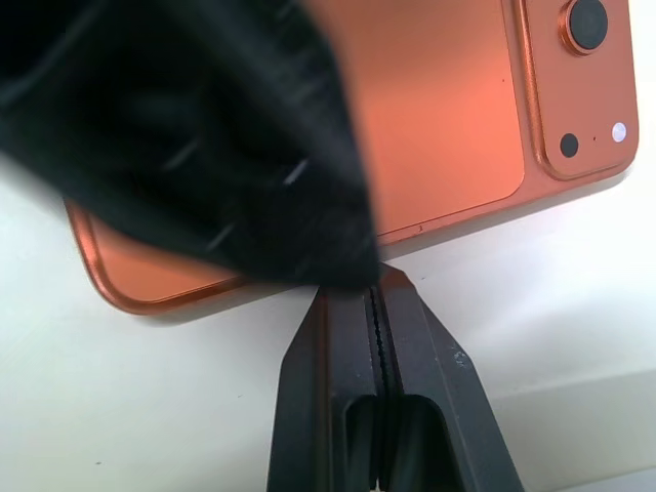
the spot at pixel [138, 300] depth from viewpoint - 10 cm.
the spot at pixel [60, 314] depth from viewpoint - 10 cm.
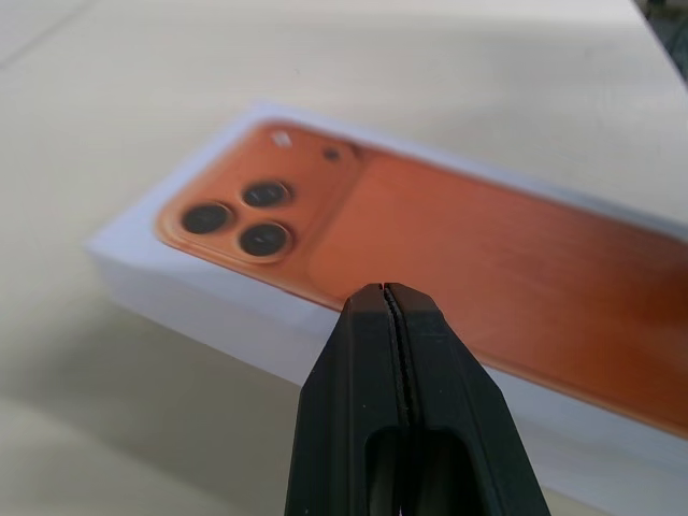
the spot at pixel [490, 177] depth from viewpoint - 14 cm.
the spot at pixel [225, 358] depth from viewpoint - 13 cm.
